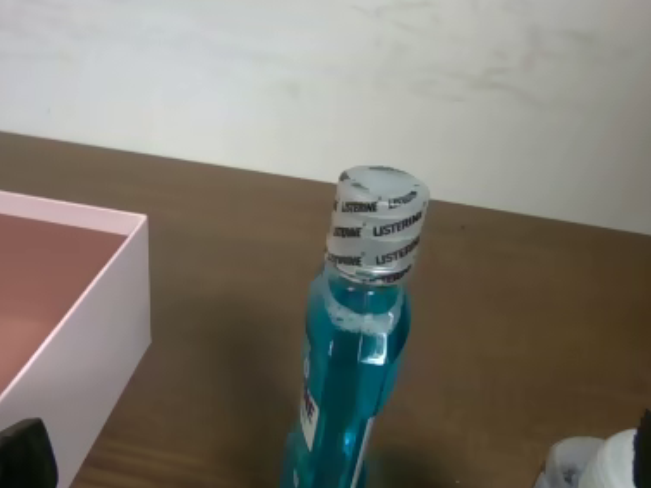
What about the blue mouthwash bottle, within 20 centimeters of the jaw tips?
A. Yes
B. No
=> A
